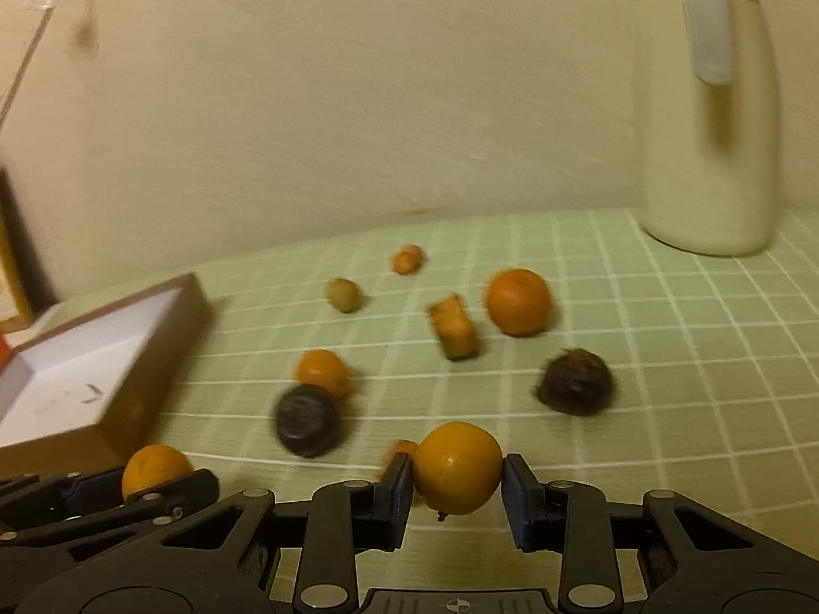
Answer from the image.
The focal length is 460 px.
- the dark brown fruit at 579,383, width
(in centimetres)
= 3.6
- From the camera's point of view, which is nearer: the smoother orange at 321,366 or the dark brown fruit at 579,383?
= dark brown fruit
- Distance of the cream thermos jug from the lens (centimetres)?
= 24.9
